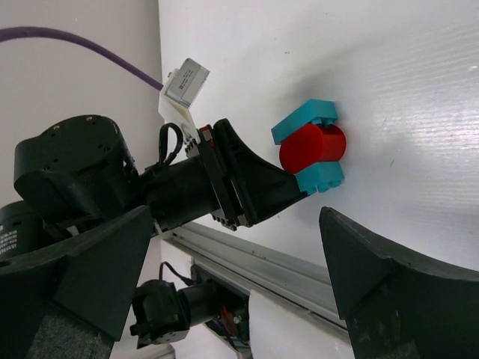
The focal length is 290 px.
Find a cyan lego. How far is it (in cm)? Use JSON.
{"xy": [315, 111], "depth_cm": 26.8}
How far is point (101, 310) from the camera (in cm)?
10.0
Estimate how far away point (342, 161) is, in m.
0.283
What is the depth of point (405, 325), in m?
0.070
